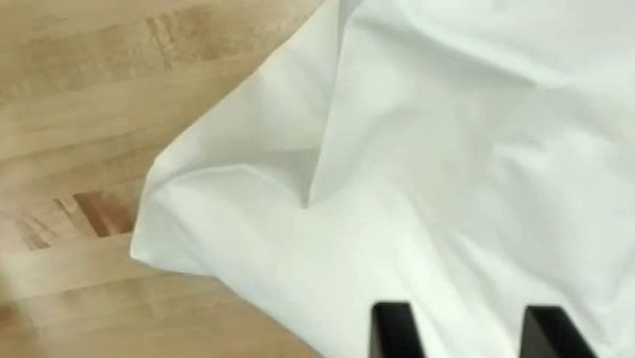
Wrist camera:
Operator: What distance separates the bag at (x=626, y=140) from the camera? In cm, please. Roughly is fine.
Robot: 30
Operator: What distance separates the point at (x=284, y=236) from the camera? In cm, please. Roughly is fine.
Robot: 36
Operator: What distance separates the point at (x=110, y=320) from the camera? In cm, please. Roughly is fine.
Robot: 49
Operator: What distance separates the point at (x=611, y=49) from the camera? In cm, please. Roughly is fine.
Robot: 29
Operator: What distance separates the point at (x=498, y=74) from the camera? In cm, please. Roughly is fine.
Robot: 30
